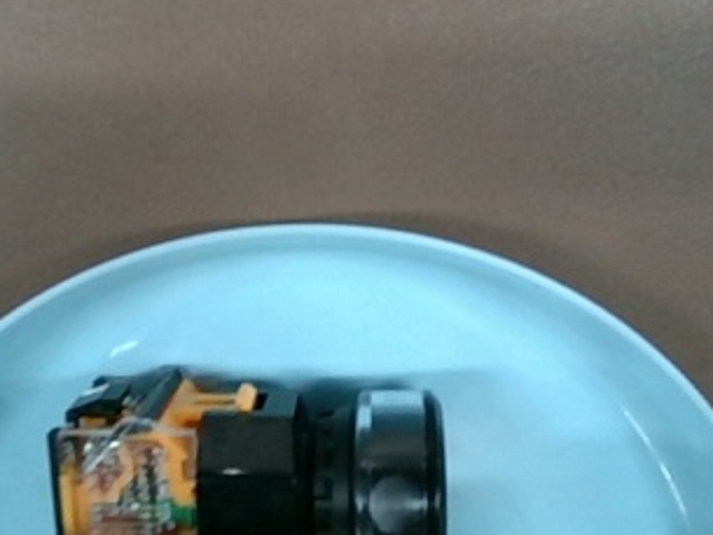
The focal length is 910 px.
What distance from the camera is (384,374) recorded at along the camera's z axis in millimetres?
176

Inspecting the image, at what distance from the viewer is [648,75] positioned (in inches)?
6.59

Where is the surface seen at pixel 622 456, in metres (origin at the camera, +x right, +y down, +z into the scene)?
(0.052, 0.037, 0.181)

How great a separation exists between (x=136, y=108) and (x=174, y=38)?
0.015 meters

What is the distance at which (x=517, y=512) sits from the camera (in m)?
0.185

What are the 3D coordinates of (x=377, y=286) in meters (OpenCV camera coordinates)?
(0.004, 0.003, 0.170)

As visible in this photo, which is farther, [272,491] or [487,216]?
[487,216]

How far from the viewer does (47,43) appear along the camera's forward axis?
16.0cm

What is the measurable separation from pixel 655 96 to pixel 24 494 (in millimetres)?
144

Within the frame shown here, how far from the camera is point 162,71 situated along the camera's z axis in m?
0.162

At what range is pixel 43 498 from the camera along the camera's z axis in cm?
17.9

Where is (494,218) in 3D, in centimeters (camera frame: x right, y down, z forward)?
(2.6, -0.9, 17.3)

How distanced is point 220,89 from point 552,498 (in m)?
0.103

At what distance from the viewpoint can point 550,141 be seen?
16.9 centimetres

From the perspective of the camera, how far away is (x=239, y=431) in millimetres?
154

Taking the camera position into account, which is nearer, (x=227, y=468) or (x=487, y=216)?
(x=227, y=468)

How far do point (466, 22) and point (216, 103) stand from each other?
0.156 feet

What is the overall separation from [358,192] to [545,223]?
3.6 centimetres

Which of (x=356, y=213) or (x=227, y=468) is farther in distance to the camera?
(x=356, y=213)

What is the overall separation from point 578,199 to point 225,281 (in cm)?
6.8

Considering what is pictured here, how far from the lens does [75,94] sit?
162mm
